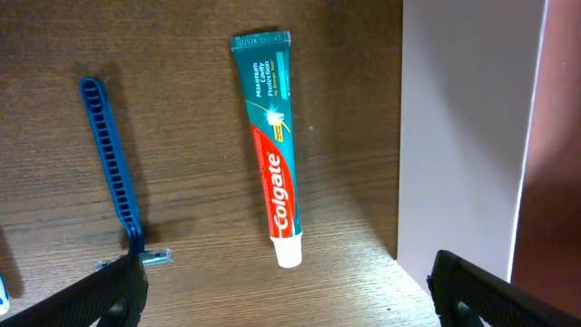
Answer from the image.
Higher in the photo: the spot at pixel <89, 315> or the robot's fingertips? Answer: the robot's fingertips
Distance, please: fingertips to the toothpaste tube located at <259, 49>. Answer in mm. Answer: around 127mm
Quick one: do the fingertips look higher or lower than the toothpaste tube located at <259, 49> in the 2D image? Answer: lower
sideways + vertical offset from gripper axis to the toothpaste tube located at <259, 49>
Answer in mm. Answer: left: 18mm / up: 57mm
